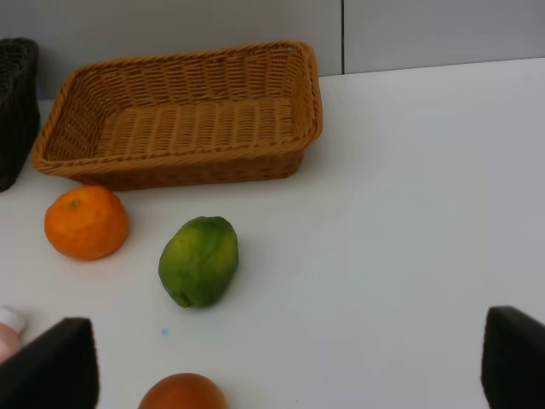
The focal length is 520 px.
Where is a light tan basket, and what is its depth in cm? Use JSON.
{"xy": [183, 127], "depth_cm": 63.6}
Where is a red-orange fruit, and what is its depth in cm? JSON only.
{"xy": [181, 392], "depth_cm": 34.9}
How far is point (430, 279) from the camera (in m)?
0.450
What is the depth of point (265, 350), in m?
0.418
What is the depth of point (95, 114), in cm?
65.0
